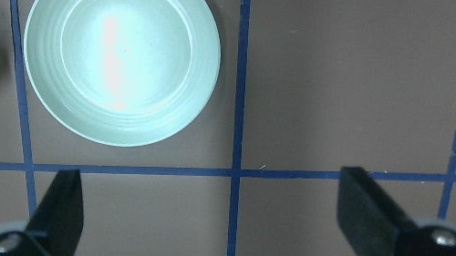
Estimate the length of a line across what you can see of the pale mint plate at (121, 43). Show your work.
Actual size ≈ 19.6 cm
Edges: (24, 49), (220, 49)
Size in the image = 220 − 24 = 196 px
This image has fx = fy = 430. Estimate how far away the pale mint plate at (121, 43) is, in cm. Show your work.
Distance = focal length × actual size ÷ size in the image = 430 × 19.6 ÷ 196 = 43.0 cm
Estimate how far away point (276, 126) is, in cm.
46.5
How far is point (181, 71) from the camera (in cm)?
44.5
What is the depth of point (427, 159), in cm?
46.9
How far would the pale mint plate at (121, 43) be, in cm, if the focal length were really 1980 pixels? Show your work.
Distance = focal length × actual size ÷ size in the image = 1980 × 19.6 ÷ 196 = 198.0 cm
